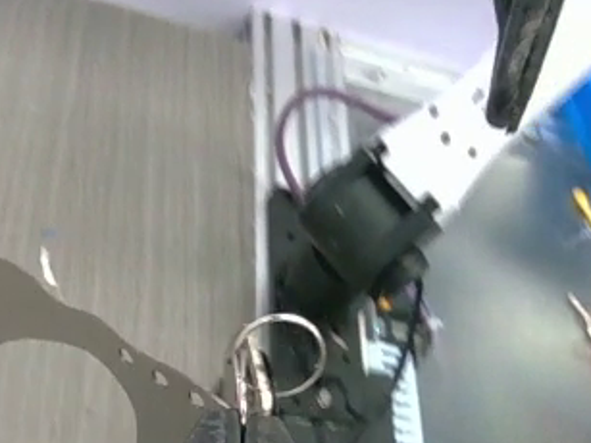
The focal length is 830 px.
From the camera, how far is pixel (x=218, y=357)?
57.3 centimetres
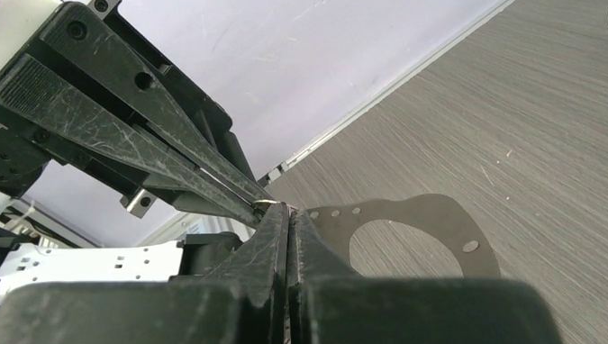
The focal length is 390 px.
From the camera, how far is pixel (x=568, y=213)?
40.0 centimetres
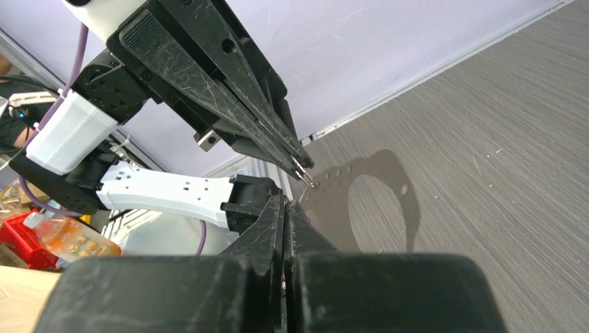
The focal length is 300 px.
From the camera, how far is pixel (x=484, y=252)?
37.1 centimetres
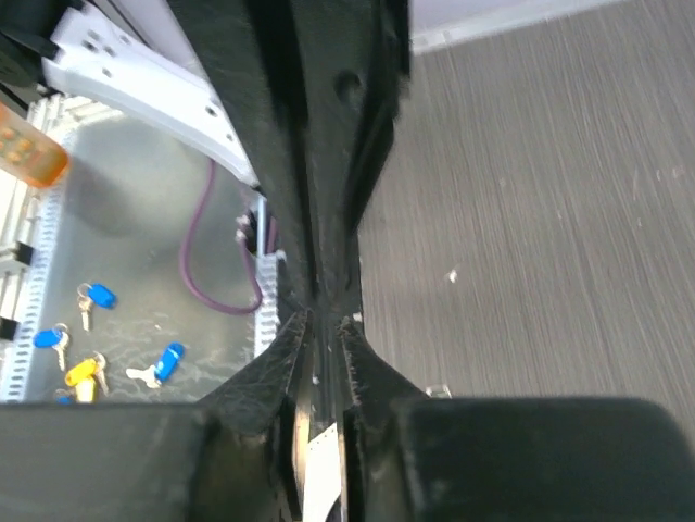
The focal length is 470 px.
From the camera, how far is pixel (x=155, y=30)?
68.1 centimetres
